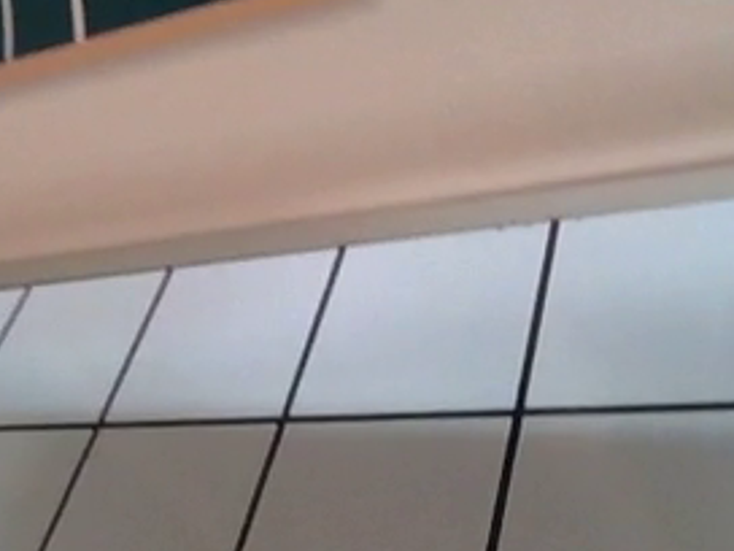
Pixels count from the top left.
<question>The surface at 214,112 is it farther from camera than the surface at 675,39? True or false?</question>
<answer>true</answer>
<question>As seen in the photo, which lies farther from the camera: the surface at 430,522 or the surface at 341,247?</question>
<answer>the surface at 341,247</answer>
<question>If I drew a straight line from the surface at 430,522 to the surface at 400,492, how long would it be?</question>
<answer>1.9 centimetres</answer>
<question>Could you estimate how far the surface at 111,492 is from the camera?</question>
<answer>44.6 centimetres</answer>
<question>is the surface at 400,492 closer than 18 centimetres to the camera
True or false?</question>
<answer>false</answer>
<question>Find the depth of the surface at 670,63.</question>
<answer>43.3 centimetres</answer>
